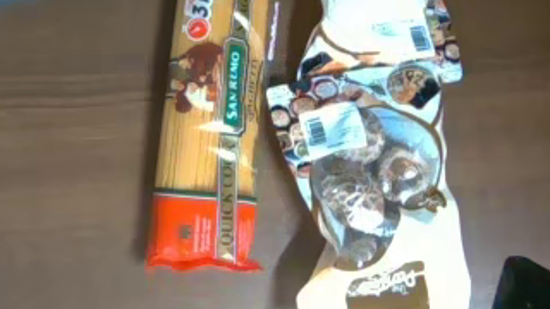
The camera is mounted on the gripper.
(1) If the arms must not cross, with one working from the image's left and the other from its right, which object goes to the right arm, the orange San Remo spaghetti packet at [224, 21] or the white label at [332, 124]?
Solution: The white label.
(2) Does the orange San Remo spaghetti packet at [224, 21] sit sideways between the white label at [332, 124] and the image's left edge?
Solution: Yes.
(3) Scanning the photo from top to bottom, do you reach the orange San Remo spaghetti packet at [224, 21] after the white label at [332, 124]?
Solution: No.
